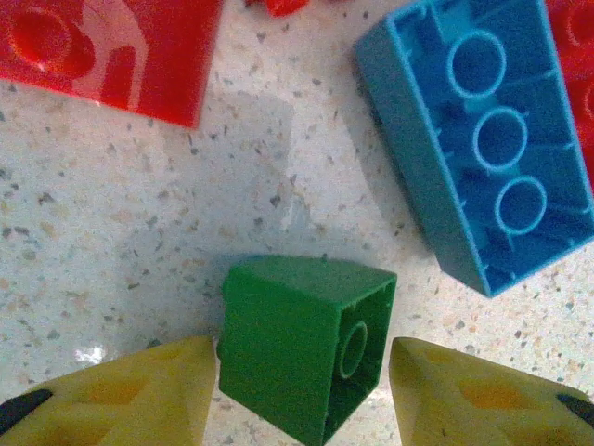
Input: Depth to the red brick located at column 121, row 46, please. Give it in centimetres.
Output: around 6.3 centimetres
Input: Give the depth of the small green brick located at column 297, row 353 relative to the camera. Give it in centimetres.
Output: around 7.3 centimetres
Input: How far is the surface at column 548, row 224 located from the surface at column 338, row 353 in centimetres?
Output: around 6.1 centimetres
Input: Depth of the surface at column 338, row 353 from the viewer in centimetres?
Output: around 7.6 centimetres
